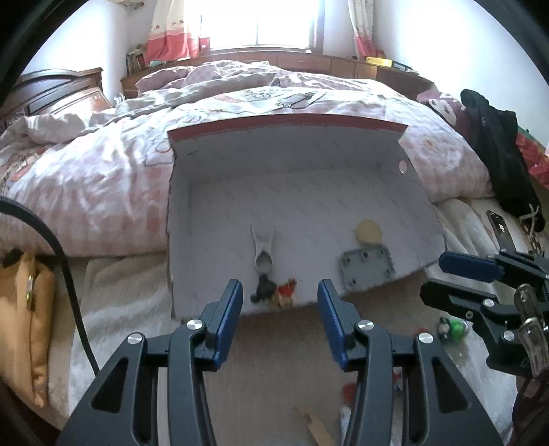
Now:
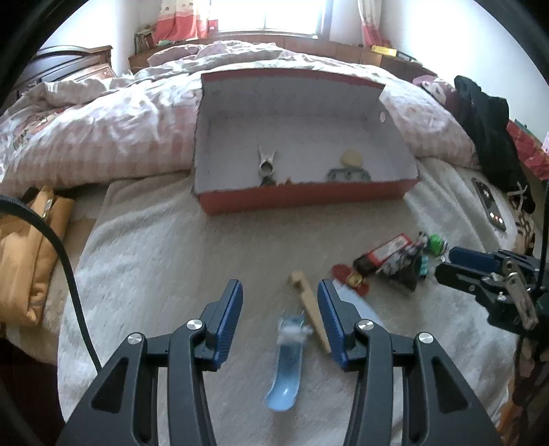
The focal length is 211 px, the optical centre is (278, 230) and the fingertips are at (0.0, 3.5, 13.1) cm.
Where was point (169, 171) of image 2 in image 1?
[149, 252]
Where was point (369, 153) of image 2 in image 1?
[387, 218]
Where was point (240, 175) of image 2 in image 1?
[232, 269]
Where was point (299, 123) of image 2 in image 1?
[302, 183]
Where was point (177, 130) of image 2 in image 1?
[151, 201]
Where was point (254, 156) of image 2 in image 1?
[248, 241]
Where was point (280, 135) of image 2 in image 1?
[279, 203]
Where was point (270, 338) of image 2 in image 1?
out of view
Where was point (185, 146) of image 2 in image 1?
[162, 223]
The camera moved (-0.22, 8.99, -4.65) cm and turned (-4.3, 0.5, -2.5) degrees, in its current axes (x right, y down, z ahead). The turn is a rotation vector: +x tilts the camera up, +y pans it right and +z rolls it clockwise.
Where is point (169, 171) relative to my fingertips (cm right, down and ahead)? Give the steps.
Same point in image 1: (149, 252)
Lens distortion: too large to triangulate
Estimated depth ~ 27.0 cm
Right of the camera ~ -16.0 cm
Down from the camera ~ -8.6 cm
From the fingertips = (right, down, depth) - fingertips = (-16.0, -8.6, 27.0) - (0.0, 3.5, 13.1) = (-16.0, -12.1, 13.9) cm
Would closing now pinch that exact spot? no
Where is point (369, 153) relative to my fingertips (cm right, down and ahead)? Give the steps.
Same point in image 1: (387, 218)
Lens distortion: too large to triangulate
Estimated depth ~ 29.2 cm
Right of the camera ~ 14.1 cm
Down from the camera ~ -11.9 cm
From the fingertips = (right, down, depth) - fingertips = (14.1, -11.9, 29.2) - (0.0, 3.5, 13.1) = (14.1, -15.4, 16.1) cm
Would closing now pinch that exact spot? no
